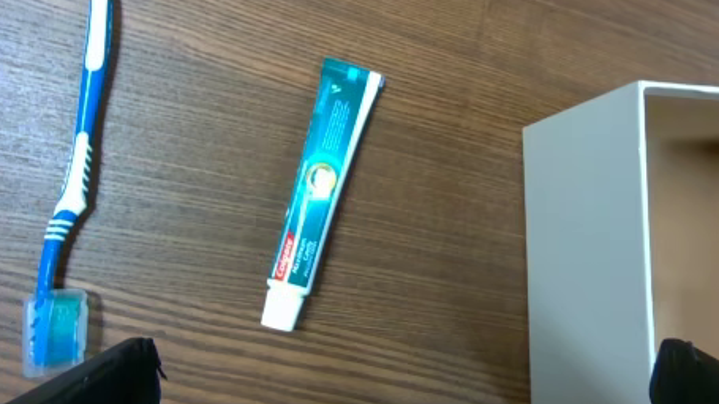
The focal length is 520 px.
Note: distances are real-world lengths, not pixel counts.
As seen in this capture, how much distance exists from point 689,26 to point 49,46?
1.286ft

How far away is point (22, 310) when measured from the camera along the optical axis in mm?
248

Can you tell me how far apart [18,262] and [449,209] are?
21.2 cm

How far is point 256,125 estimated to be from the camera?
0.274m

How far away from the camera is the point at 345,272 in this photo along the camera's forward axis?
0.277m

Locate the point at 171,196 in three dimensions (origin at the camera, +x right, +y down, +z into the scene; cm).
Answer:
(-9.2, -0.3, 26.4)

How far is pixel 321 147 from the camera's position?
0.264 meters

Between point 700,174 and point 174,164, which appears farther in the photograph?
point 700,174

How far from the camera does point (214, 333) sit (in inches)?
10.35

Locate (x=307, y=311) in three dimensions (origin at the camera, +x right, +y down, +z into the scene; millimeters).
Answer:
(-26, 57, 272)

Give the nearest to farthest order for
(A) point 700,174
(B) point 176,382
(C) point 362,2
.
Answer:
(B) point 176,382, (C) point 362,2, (A) point 700,174

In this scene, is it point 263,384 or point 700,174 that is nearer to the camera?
point 263,384

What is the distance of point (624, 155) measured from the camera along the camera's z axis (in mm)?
207

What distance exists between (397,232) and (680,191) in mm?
194

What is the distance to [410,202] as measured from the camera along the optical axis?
11.27 inches

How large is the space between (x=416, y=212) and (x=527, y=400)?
12.6 centimetres

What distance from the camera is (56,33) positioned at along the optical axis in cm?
25.9

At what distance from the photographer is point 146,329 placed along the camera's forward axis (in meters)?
0.257

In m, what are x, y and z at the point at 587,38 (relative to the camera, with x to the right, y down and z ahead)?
(0.148, -0.107, 0.317)

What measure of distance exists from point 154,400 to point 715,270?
350 mm

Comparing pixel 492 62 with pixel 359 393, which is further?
pixel 492 62

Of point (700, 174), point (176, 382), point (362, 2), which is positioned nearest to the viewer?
point (176, 382)

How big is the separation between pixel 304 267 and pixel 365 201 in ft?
0.173
